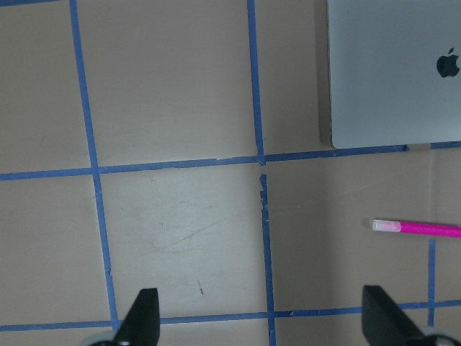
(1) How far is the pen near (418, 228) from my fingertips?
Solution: Approx. 0.406m
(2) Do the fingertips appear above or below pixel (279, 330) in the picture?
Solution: Above
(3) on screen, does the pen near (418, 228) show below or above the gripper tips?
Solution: Above
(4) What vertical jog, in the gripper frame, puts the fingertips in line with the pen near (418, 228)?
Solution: Down 0.056m
